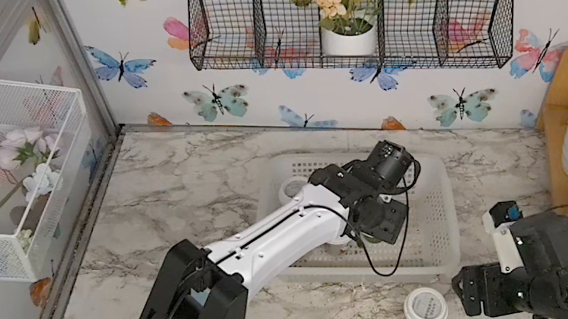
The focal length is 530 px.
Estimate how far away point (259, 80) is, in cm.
116.5
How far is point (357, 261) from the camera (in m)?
1.016
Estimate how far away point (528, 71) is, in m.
1.137
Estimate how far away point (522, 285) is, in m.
0.665
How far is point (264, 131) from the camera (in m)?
1.255
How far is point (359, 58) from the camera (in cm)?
92.6
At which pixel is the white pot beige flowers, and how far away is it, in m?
(347, 27), 0.940 m
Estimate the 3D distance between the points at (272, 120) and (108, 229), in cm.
42.8
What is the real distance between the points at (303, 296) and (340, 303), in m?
0.070
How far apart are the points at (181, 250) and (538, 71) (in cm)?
89.2
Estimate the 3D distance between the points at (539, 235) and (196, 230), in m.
0.690
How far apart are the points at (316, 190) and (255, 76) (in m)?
0.584
